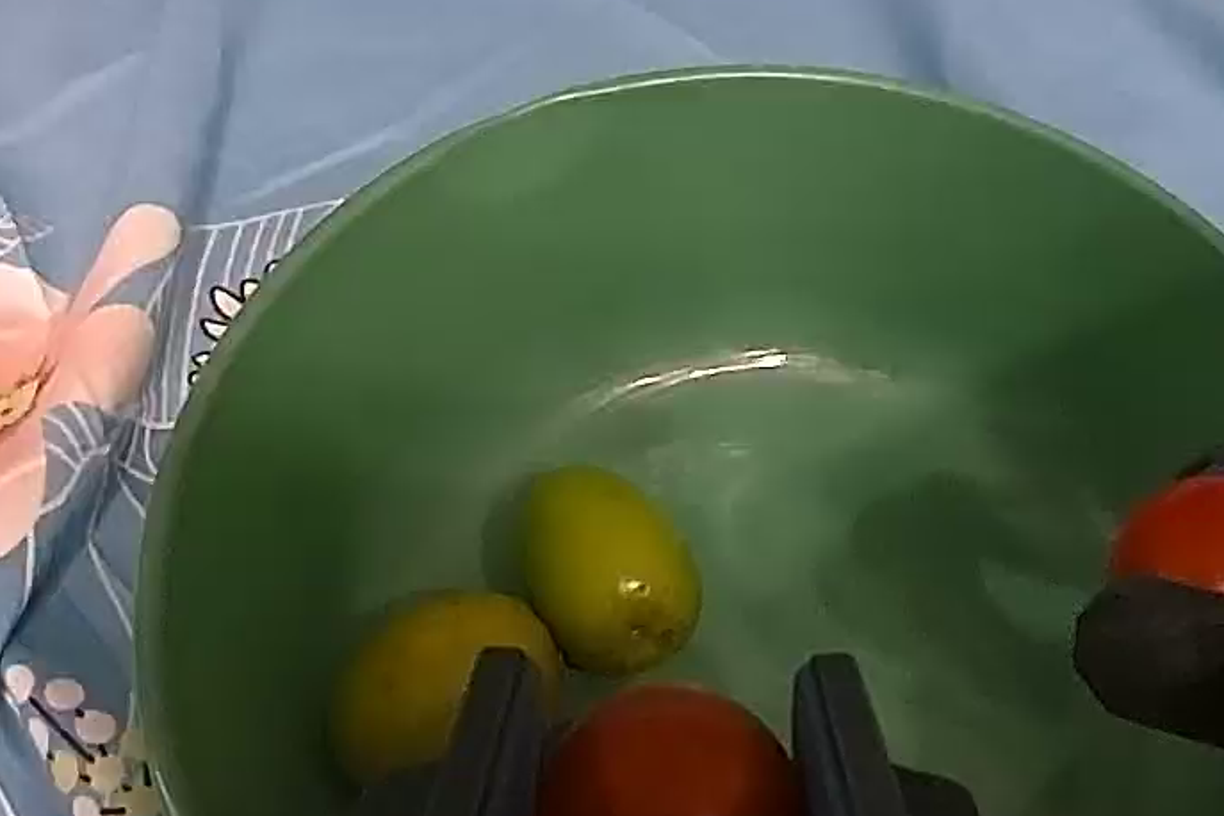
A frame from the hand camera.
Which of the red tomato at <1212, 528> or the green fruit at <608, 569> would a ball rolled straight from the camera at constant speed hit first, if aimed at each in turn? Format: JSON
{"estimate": "the red tomato"}
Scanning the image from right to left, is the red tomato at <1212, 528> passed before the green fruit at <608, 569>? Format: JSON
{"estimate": "yes"}
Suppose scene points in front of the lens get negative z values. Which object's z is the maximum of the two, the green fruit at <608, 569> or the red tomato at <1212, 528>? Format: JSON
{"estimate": "the red tomato"}
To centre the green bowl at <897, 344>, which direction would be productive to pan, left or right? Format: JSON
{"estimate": "right"}
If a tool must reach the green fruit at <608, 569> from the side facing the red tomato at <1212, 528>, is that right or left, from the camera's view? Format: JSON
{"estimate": "right"}
